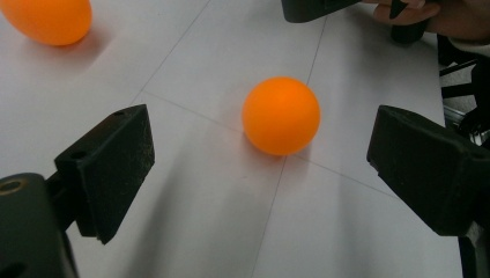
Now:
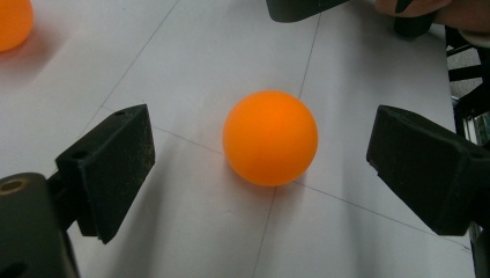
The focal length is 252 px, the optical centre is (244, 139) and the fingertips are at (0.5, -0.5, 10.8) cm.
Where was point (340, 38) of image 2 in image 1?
[342, 44]
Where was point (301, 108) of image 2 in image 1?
[307, 92]
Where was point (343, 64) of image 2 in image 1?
[345, 65]
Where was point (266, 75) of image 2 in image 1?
[277, 71]
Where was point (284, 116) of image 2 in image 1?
[293, 95]
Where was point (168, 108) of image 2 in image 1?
[195, 94]
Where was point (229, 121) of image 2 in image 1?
[248, 100]
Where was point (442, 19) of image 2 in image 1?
[432, 27]
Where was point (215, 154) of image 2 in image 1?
[234, 132]
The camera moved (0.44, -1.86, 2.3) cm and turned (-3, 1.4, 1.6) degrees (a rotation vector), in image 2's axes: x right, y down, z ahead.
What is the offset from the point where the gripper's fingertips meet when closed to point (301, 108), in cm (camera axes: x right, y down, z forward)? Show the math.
Same point in image 1: (307, 92)
Lens distortion: small
With the camera's turn undone = (307, 92) rotated by (3, -1.4, -1.6) degrees = (300, 77)
Parallax in y = 77 - 108 = -31 px
Pixels from centre = 77 - 139 = -62 px
Depth = (focal length × move down - pixels from centre × move ahead) / parallax = (252 × (-1.86) - (-62) × 2.3) / (-31) = (-468.72 - (-142.6)) / (-31) = -326.12 / (-31) = 10.5 cm
Right of the camera = (x - centre x) × depth / focal length = (301 - 244) × 10.5 / 252 = 2.4 cm
Down from the camera = (y - centre y) × depth / focal length = (108 - 139) × 10.5 / 252 = -1.3 cm
Offset = (right, down, depth) - fingertips = (2.4, -1.3, 10.5) - (0.5, -0.5, 10.8) = (1.9, -0.8, -0.3) cm
Would the fingertips close on that exact spot? yes
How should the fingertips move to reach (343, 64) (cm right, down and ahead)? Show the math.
Same point in image 1: (345, 65)
Lens distortion: small
With the camera's turn undone = (345, 65) rotated by (3, -1.4, -1.6) degrees = (337, 48)
Parallax in y = 48 - 64 = -16 px
Pixels from centre = 48 - 139 = -91 px
Depth = (focal length × move down - pixels from centre × move ahead) / parallax = (252 × (-1.86) - (-91) × 2.3) / (-16) = (-468.72 - (-209.3)) / (-16) = -259.42 / (-16) = 16.2 cm
Right of the camera = (x - centre x) × depth / focal length = (343 - 244) × 16.2 / 252 = 6.4 cm
Down from the camera = (y - centre y) × depth / focal length = (64 - 139) × 16.2 / 252 = -4.8 cm
Offset = (right, down, depth) - fingertips = (6.4, -4.8, 16.2) - (0.5, -0.5, 10.8) = (5.9, -4.3, 5.4) cm
Would the fingertips close on that exact spot? no
